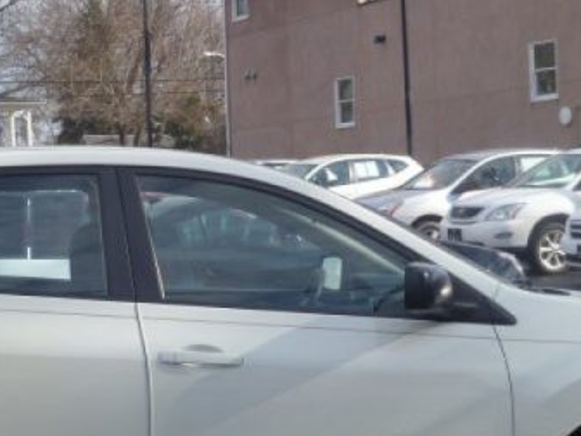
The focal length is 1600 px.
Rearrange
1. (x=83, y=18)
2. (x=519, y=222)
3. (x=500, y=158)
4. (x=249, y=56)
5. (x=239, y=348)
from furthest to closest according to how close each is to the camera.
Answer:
(x=83, y=18)
(x=249, y=56)
(x=500, y=158)
(x=519, y=222)
(x=239, y=348)

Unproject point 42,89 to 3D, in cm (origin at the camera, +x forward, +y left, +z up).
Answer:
(5942, 927, 483)

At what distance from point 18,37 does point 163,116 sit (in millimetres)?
6235

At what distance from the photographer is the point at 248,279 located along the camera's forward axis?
17.9 feet

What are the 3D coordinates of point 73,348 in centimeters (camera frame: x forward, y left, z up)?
(522, 71, -43)

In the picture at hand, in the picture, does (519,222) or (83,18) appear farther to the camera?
(83,18)

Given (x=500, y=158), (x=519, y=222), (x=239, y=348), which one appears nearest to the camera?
(x=239, y=348)

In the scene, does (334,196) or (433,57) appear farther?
(433,57)

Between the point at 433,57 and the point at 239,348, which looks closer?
the point at 239,348

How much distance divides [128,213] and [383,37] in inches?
1393

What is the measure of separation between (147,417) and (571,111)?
98.2ft

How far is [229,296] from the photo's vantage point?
5.39m

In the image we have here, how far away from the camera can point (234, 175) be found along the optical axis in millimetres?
5584

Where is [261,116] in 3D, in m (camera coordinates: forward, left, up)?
(46.48, 0.83, 2.93)

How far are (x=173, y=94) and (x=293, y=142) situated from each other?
17.4 m

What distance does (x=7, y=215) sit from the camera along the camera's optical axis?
544 centimetres

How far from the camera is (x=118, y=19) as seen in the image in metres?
58.1

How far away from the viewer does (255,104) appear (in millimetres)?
46876

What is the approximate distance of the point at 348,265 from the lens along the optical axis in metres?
5.49

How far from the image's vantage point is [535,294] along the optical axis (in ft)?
18.4

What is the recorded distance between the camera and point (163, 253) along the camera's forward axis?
5435 millimetres

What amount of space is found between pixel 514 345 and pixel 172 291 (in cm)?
116

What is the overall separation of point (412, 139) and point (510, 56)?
3609 millimetres
